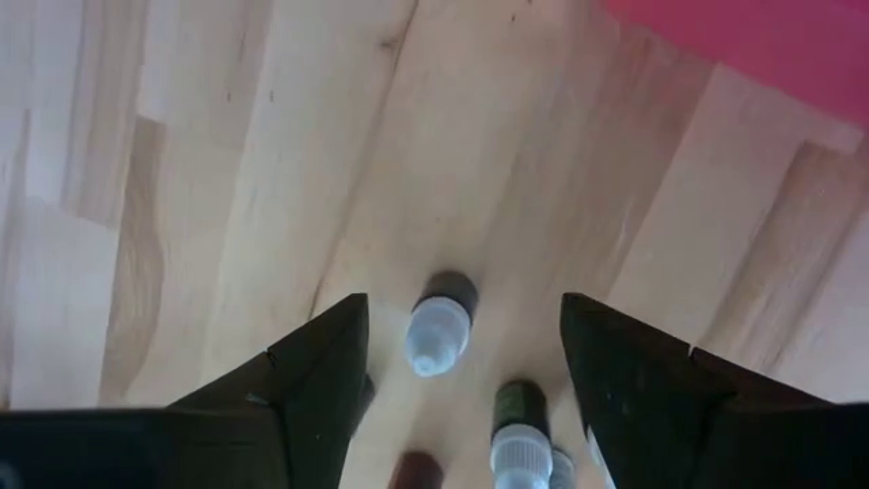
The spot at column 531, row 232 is zero centimetres above the table.
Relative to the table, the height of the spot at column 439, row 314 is three centimetres.
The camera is fourteen centimetres above the table.
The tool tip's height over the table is four centimetres.
